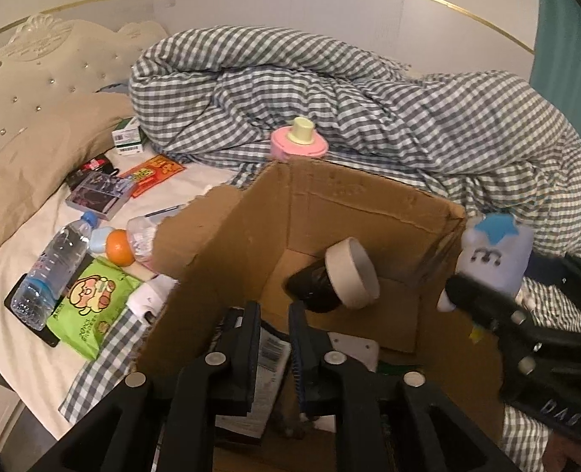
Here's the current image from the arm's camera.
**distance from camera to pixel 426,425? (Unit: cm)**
Around 4.5 cm.

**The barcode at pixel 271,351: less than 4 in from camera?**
Nope.

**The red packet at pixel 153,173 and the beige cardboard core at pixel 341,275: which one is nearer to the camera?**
The beige cardboard core is in front.

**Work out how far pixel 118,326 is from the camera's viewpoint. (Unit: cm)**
25.8 cm.

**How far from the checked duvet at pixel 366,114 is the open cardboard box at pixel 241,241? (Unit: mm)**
Best guess: 321 mm.

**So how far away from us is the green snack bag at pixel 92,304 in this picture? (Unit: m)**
That's 0.244 m.

